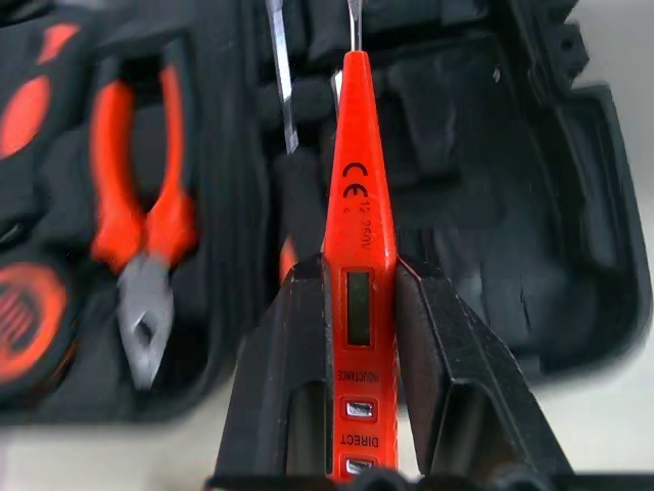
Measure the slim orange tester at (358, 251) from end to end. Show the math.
Real size ~ 10.4 cm
Edge pixels: (358, 49), (360, 461)
Size in the image = sqrt((360 - 358)**2 + (461 - 49)**2) = 412 px
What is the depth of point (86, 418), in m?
0.151
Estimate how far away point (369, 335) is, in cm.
8.9
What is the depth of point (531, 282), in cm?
15.6
